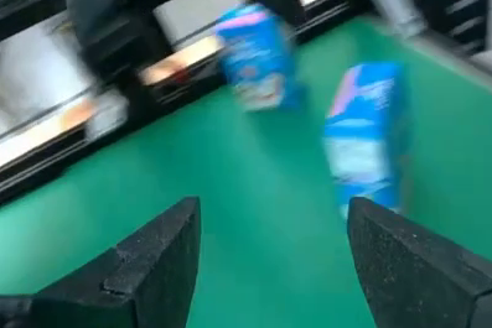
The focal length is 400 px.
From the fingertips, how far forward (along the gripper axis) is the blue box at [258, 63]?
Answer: 37.3 cm.
